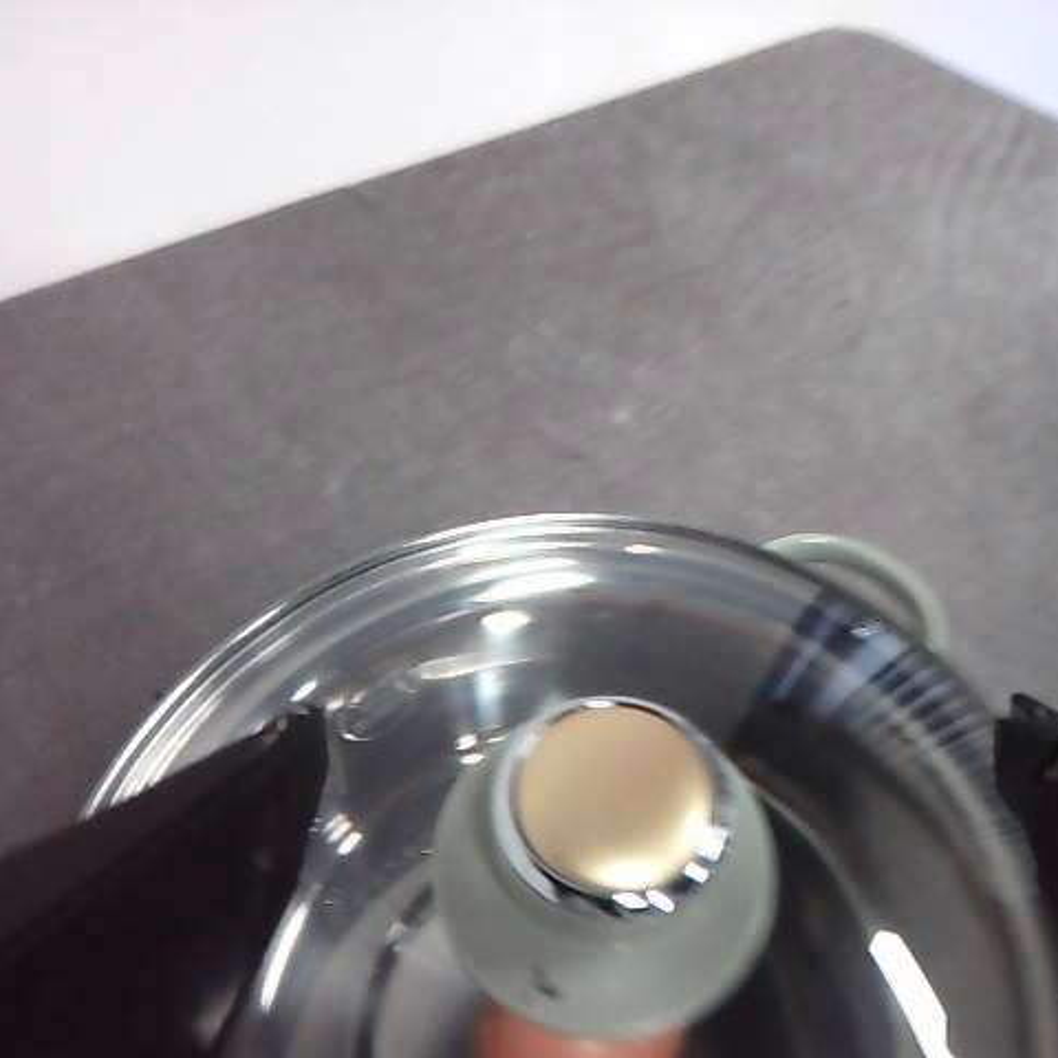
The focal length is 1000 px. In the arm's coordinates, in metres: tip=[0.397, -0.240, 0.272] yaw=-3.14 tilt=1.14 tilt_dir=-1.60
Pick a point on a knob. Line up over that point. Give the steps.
Knob: at (618, 847)
Where the gripper would land: (635, 974)
Gap right in the picture: about -0.004 m
Gap up in the picture: about 0.017 m
Picture right, in the arm's axes = (cos(yaw), sin(yaw)) = (cos(-3.14), sin(-3.14)) = (-1.000, -0.002)
Picture up, in the arm's axes = (-sin(yaw), cos(yaw)) = (0.002, -1.000)
Move = gap right * picture right + gap up * picture up = -0.004 * (-1.000, -0.002) + 0.017 * (0.002, -1.000) = (0.004, -0.017) m
Goal = tip + move = (0.397, -0.240) + (0.004, -0.017) = (0.401, -0.257) m
Distance to move = sqrt(0.004^2 + (-0.017)^2) = 0.017 m
Lined up before the move (within 0.02 m)? 0.017 < 0.02, so yes
